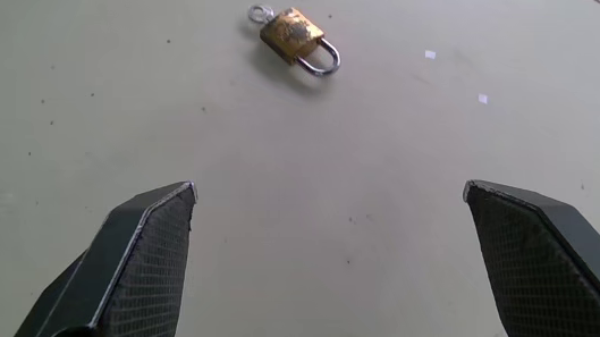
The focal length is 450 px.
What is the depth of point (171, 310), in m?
0.082
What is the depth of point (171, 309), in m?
0.082
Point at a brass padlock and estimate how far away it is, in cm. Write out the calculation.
Position in the image: (288, 33)
Opposite edges: (280, 55), (308, 21)
Size in the image = √((308 − 280)² + (55 − 21)²) = 44 px
Real size ≈ 2.1 cm
Distance from the camera = focal length × real size / size in the image = 450 × 2.1 / 44 = 21.5 cm
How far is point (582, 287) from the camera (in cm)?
6.2
